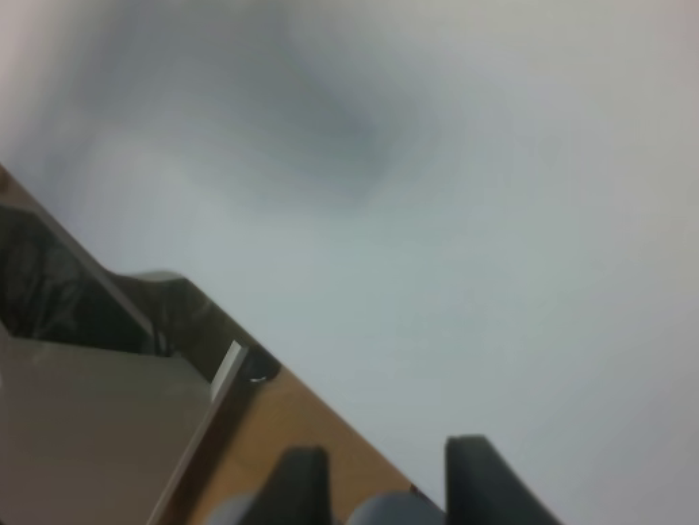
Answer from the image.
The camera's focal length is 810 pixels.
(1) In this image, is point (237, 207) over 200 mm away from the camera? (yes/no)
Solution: Yes.
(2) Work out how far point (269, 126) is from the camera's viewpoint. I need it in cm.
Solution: 37.1 cm.
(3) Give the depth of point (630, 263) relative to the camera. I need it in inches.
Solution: 10.0 in.
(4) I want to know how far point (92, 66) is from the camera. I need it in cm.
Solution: 47.2 cm.
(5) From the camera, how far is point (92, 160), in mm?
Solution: 451 mm.
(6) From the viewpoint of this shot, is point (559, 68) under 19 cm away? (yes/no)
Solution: No.
